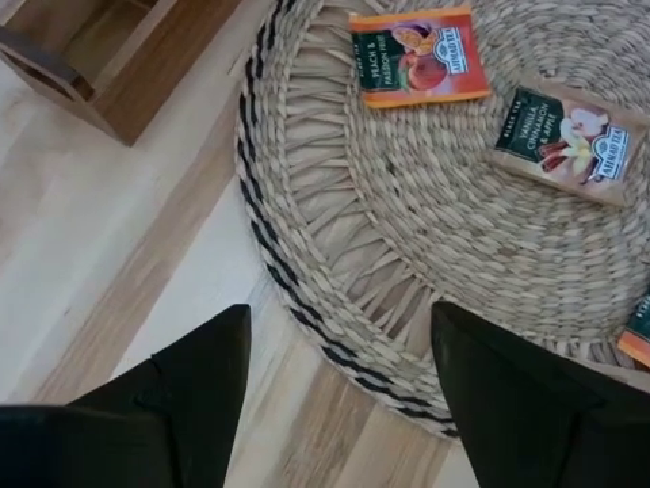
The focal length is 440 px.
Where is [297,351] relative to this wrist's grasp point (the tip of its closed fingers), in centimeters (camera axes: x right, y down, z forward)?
(-2.0, 3.7, 12.5)

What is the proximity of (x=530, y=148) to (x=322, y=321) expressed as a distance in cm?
15.1

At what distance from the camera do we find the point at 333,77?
269 millimetres

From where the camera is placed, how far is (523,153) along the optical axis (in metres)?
0.25

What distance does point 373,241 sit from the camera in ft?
0.81

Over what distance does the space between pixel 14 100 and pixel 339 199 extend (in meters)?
0.21

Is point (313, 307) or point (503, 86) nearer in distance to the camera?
point (313, 307)

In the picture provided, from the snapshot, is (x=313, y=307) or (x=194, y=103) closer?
(x=313, y=307)

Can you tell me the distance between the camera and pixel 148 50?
23.1cm

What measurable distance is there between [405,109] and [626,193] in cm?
13.3

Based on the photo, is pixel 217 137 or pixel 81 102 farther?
pixel 217 137

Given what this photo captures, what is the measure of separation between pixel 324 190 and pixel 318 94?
0.201 feet

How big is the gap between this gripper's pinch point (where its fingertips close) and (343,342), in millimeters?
128

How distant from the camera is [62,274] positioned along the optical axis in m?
0.24

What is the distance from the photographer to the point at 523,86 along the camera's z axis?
265 mm

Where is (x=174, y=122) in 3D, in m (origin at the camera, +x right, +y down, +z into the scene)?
(-0.092, -0.074, 0.264)

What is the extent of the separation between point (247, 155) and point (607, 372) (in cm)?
22.6

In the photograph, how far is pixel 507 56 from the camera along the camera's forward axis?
274mm

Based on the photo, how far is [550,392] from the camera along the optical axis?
64 millimetres

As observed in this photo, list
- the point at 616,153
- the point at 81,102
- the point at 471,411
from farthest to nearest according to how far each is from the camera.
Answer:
the point at 616,153
the point at 81,102
the point at 471,411

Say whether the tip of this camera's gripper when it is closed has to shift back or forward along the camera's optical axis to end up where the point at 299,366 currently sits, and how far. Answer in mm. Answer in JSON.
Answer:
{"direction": "forward", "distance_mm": 123}

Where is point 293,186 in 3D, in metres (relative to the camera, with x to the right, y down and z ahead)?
(-0.019, -0.033, 0.253)

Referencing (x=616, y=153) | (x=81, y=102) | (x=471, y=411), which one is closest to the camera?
(x=471, y=411)

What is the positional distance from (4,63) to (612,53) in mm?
364

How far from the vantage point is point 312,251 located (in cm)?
24.4

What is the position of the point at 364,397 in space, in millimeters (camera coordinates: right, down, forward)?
(21, 81, 230)

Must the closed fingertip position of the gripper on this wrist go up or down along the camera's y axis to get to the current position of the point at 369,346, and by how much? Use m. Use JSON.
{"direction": "down", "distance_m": 0.034}
